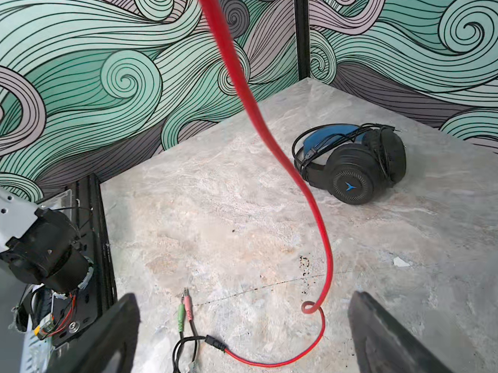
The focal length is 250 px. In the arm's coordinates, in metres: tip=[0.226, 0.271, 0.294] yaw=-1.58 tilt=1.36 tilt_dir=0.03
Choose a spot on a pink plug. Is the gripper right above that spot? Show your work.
Pink plug: at (187, 298)
Spot straight below the gripper: below the picture
Error right in the picture ~ -0.137 m
Error up in the picture ~ 0.139 m
Picture right, in the arm's axes = (cos(yaw), sin(yaw)) = (cos(-1.58), sin(-1.58)) = (-0.009, -1.000)
Picture up, in the arm's axes = (-sin(yaw), cos(yaw)) = (1.000, -0.009)
Move = error right * picture right + error up * picture up = -0.137 * (-0.009, -1.000) + 0.139 * (1.000, -0.009) = (0.140, 0.136) m
New position = tip + move = (0.226, 0.271) + (0.140, 0.136) = (0.366, 0.407) m
Distance to move = sqrt(0.140**2 + 0.136**2) = 0.195 m
Lined up (within 0.02 m)? 0.195 >= 0.02, so no
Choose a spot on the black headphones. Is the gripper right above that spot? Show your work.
Black headphones: at (364, 167)
Spot straight below the gripper: below the picture
Error right in the picture ~ 0.166 m
Error up in the picture ~ 0.266 m
Picture right, in the arm's axes = (cos(yaw), sin(yaw)) = (cos(-1.58), sin(-1.58)) = (-0.009, -1.000)
Picture up, in the arm's axes = (-sin(yaw), cos(yaw)) = (1.000, -0.009)
Move = error right * picture right + error up * picture up = 0.166 * (-0.009, -1.000) + 0.266 * (1.000, -0.009) = (0.265, -0.168) m
New position = tip + move = (0.226, 0.271) + (0.265, -0.168) = (0.491, 0.103) m
Distance to move = sqrt(0.265**2 + (-0.168)**2) = 0.314 m
Lined up (within 0.02 m)? 0.314 >= 0.02, so no
